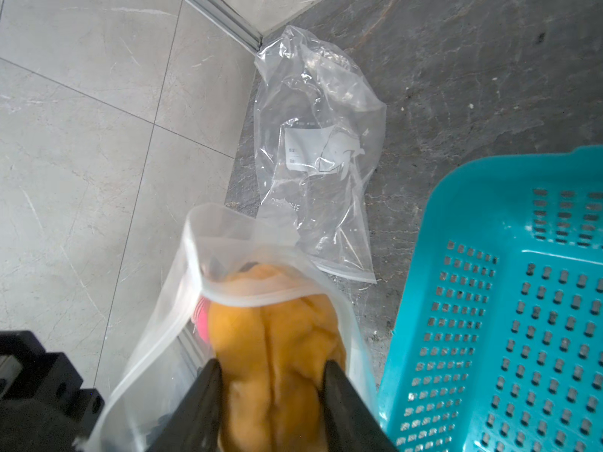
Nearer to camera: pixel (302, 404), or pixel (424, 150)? Pixel (302, 404)
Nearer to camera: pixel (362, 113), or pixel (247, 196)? Pixel (362, 113)
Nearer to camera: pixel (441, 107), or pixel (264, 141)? Pixel (441, 107)
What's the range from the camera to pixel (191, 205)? Approx. 62.8 cm
